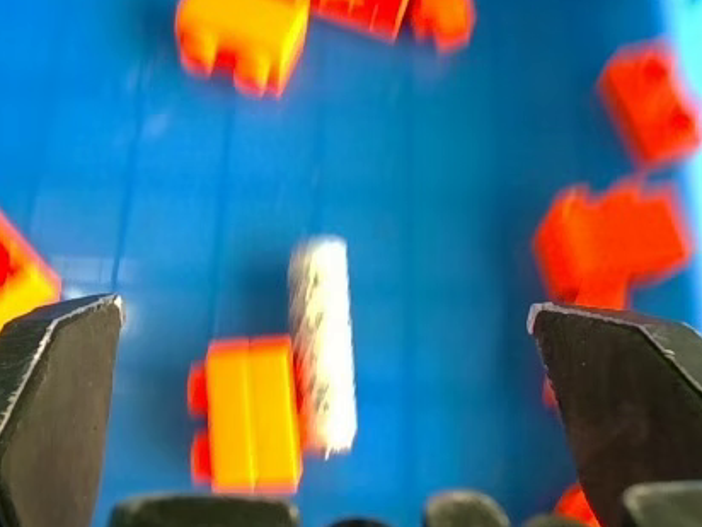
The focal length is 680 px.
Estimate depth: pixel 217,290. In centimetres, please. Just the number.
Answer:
16.3
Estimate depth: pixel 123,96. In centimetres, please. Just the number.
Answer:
17.8
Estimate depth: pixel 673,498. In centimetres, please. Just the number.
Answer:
5.4
